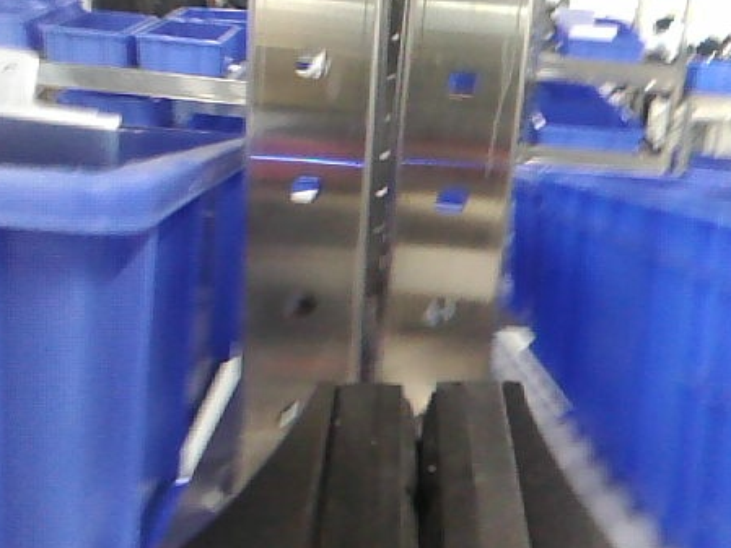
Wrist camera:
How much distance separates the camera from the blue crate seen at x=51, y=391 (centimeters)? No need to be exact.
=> 26 centimeters.
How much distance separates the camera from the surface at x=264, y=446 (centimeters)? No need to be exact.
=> 35 centimeters.
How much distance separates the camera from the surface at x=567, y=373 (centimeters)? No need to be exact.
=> 58 centimeters.
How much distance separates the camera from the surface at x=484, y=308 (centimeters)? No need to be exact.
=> 33 centimeters.
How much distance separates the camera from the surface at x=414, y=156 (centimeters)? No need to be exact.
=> 31 centimeters.
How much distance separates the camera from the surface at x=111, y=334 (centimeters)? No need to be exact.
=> 27 centimeters.
